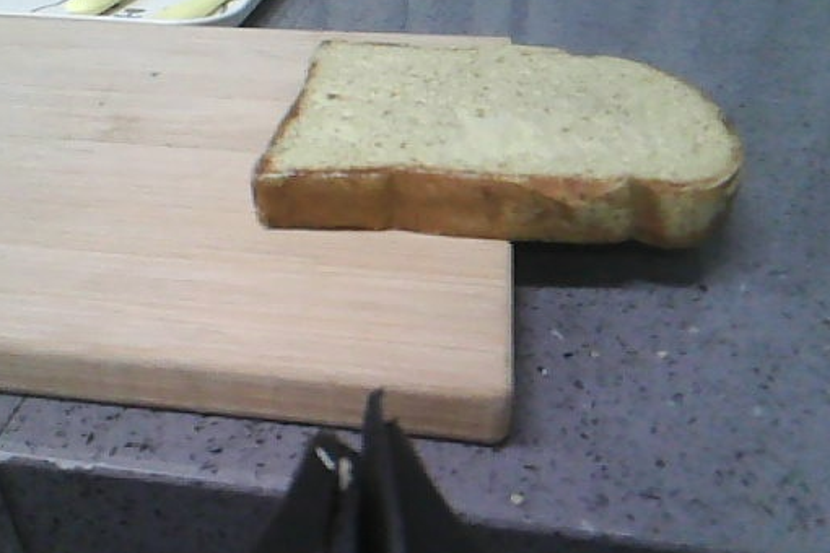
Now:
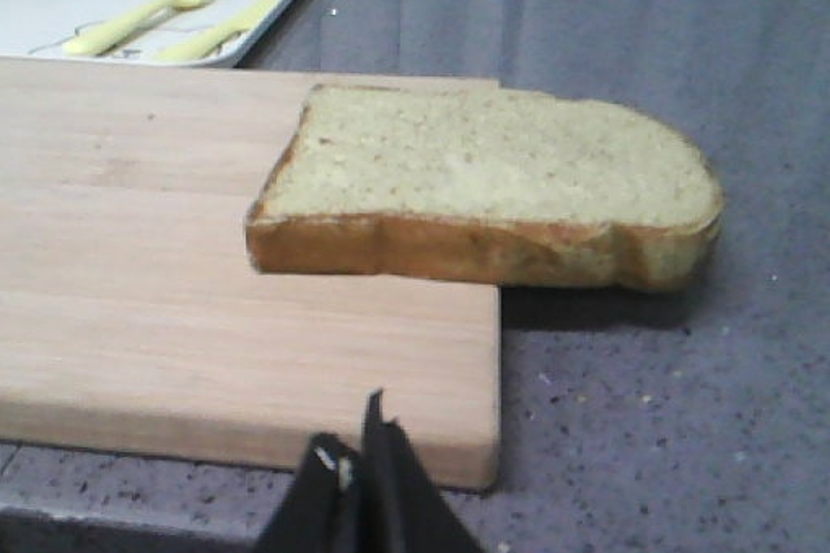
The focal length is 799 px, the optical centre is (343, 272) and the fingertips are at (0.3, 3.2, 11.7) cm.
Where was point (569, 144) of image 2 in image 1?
[583, 100]
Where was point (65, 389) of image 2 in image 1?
[71, 341]
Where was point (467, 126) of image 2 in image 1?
[479, 81]
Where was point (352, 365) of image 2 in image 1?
[362, 318]
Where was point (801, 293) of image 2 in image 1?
[820, 251]
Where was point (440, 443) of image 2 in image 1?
[452, 395]
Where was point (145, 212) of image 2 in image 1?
[150, 168]
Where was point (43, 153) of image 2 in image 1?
[45, 110]
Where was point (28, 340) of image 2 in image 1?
[32, 293]
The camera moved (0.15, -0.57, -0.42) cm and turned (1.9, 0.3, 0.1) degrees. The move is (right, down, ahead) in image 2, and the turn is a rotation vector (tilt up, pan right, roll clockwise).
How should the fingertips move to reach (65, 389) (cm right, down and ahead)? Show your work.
Match in image 1: (71, 341)
Lens distortion: small
Without the rotation = (71, 341) rotated by (-1.9, -0.3, -0.1) degrees = (66, 368)
Shift in y = 368 - 389 = -21 px
Pixels from centre = 368 - 272 = 96 px
Depth = (focal length * move down - pixels from centre * move ahead) / shift = (799 * (-0.57) - 96 * (-0.42)) / (-21) = (-455.43 - (-40.32)) / (-21) = -415.11 / (-21) = 19.8 cm
Right of the camera = (x - centre x) * depth / focal length = (65 - 343) * 19.8 / 799 = -6.9 cm
Down from the camera = (y - centre y) * depth / focal length = (389 - 272) * 19.8 / 799 = 2.9 cm
From the fingertips = (right, down, depth) - fingertips = (-6.9, 2.9, 19.8) - (0.3, 3.2, 11.7) = (-7.2, -0.3, 8.1) cm
Between the fingers? no
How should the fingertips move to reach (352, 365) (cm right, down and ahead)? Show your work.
Match in image 1: (362, 318)
Lens distortion: small
Without the rotation = (362, 318) rotated by (-1.9, -0.3, -0.1) degrees = (358, 345)
Shift in y = 345 - 365 = -20 px
Pixels from centre = 345 - 272 = 73 px
Depth = (focal length * move down - pixels from centre * move ahead) / shift = (799 * (-0.57) - 73 * (-0.42)) / (-20) = (-455.43 - (-30.66)) / (-20) = -424.77 / (-20) = 21.2 cm
Right of the camera = (x - centre x) * depth / focal length = (352 - 343) * 21.2 / 799 = 0.2 cm
Down from the camera = (y - centre y) * depth / focal length = (365 - 272) * 21.2 / 799 = 2.5 cm
From the fingertips = (right, down, depth) - fingertips = (0.2, 2.5, 21.2) - (0.3, 3.2, 11.7) = (-0.1, -0.7, 9.5) cm
Between the fingers? no
